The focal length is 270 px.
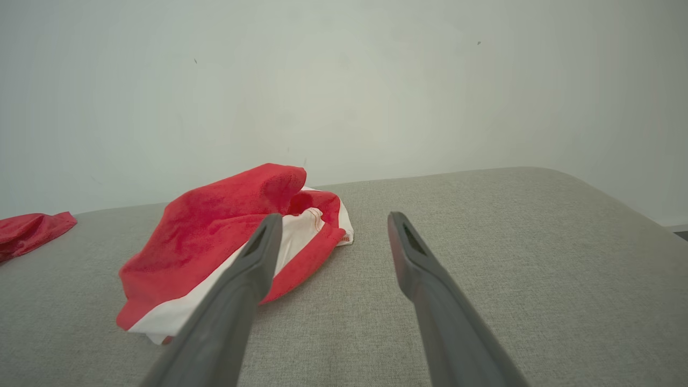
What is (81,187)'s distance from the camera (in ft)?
2.33

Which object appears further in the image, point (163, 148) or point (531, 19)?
point (163, 148)

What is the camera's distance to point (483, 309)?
0.702ft

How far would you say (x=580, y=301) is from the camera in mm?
208

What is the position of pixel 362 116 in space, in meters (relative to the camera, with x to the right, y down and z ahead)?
(0.036, -0.217, 0.580)

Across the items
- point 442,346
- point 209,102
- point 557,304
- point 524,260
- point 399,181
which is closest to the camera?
point 442,346

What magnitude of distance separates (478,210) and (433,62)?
35.4cm

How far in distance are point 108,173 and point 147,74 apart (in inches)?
12.04

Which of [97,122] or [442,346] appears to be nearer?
[442,346]

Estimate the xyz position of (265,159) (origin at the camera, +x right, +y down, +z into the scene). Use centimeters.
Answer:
(-19.6, -13.3, 63.8)

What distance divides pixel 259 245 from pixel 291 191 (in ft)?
0.59

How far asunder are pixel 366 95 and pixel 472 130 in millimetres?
244

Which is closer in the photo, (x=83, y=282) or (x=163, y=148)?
(x=83, y=282)

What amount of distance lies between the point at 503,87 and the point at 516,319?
0.52m

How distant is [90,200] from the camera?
2.384ft

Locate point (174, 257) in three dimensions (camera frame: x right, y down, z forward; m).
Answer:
(-0.144, 0.036, 0.218)

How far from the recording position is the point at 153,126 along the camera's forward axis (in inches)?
24.35

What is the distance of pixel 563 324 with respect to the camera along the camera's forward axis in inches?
7.65

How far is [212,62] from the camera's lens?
0.55 meters

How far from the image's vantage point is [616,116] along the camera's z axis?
0.54m

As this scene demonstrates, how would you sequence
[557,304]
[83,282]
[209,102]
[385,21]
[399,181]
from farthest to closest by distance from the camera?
[209,102], [385,21], [399,181], [83,282], [557,304]

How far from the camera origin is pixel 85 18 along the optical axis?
51.9 cm

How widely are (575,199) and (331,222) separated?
328 mm
